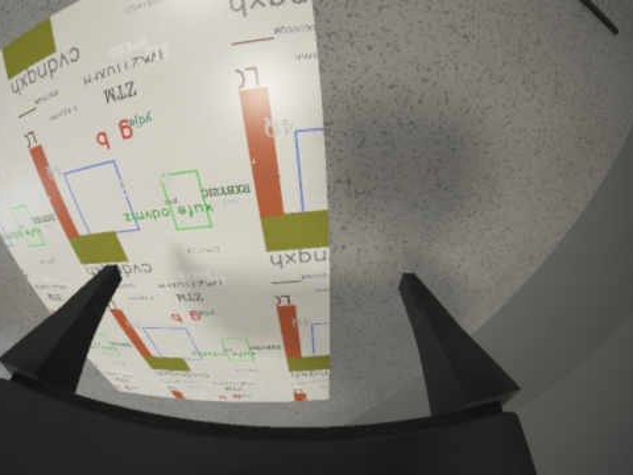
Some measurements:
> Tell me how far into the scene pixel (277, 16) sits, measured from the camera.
8.4 cm
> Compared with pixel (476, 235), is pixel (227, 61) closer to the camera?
yes
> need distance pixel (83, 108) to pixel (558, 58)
21.4 cm
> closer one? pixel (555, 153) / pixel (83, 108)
pixel (83, 108)
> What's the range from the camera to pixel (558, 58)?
9.2 cm
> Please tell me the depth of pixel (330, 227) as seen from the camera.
13.6 cm
